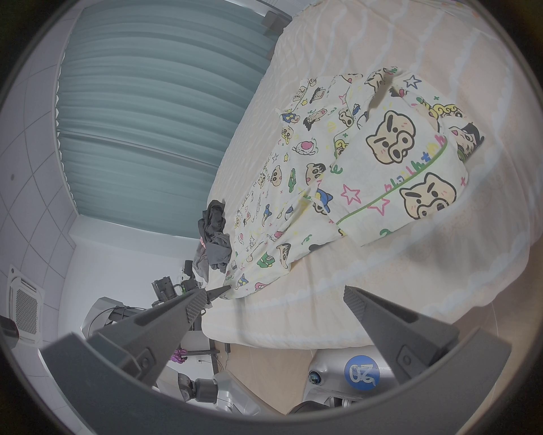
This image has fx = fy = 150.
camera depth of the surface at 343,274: 17 cm
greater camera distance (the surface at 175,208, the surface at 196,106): the surface at 175,208
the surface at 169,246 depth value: 228 cm
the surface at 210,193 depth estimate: 156 cm
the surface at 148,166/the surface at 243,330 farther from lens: the surface at 148,166
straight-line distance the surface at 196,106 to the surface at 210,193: 93 cm
